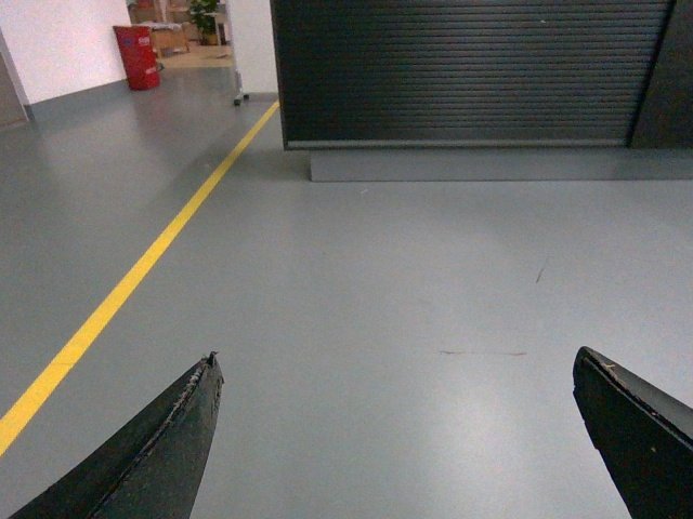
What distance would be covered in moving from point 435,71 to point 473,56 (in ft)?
0.463

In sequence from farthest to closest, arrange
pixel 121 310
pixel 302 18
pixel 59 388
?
pixel 302 18
pixel 121 310
pixel 59 388

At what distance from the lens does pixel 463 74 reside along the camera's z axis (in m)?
1.580

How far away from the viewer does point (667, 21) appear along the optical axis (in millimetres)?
1486

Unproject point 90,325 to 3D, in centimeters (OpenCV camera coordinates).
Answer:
(-63.7, 14.1, 102.7)

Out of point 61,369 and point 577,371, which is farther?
point 61,369

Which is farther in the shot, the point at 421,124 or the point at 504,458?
the point at 421,124

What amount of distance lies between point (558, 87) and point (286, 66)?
100.4 cm

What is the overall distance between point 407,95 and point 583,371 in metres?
1.667

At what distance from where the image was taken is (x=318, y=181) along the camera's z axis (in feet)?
6.051

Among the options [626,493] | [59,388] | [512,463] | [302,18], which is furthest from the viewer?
[302,18]

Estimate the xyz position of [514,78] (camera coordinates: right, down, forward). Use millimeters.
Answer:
(576, -695, 1585)

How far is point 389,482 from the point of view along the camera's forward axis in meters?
0.691

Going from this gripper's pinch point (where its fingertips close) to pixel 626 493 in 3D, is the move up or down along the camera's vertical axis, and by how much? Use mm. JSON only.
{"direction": "down", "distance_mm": 22}

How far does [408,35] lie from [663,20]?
872 millimetres

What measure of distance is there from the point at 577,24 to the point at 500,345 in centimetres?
123.6

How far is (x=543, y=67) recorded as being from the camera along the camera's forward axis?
61.71 inches

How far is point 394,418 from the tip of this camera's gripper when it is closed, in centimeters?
74.3

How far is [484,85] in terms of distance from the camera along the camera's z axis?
1.599 m

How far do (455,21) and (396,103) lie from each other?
33.3 centimetres

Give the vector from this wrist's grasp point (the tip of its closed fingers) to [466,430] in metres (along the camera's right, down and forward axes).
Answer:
(0.185, 0.271, 0.671)

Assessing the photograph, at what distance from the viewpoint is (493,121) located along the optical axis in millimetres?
1663

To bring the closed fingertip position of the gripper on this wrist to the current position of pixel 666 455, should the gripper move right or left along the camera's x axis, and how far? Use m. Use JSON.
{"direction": "right", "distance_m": 0.044}

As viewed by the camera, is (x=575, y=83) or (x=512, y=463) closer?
(x=512, y=463)

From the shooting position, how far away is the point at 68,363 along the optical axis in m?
0.925

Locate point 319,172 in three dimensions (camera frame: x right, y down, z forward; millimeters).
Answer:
(-157, -399, 1824)

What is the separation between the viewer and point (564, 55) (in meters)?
1.546
